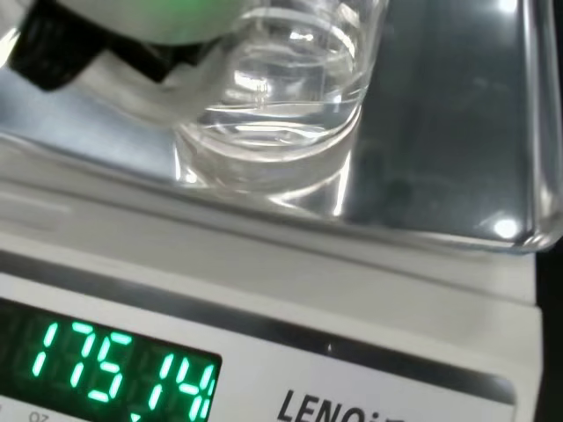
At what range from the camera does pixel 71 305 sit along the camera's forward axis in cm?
14.7

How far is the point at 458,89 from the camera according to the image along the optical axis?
17.9 centimetres

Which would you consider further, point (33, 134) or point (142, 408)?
point (33, 134)

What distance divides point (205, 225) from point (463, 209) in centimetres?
7.6

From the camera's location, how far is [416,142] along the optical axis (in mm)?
169

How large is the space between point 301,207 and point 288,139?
2.3 centimetres

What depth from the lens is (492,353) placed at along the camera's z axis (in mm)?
144

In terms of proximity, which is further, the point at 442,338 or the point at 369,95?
the point at 369,95

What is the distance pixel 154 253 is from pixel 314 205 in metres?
0.050

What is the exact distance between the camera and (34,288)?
0.149 m

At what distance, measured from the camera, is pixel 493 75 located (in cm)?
18.2

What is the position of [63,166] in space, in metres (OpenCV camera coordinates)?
(-0.070, -0.014, 0.173)

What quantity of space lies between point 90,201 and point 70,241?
1.5 centimetres

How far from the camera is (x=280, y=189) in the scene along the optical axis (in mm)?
167

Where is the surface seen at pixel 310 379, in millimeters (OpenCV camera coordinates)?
(7, 44, 142)

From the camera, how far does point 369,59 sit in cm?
18.3

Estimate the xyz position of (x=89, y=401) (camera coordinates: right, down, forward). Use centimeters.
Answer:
(-5.0, 4.9, 13.9)

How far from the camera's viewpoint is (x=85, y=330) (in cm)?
14.5

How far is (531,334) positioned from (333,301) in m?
0.054

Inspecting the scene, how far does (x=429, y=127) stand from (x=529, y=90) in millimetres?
38
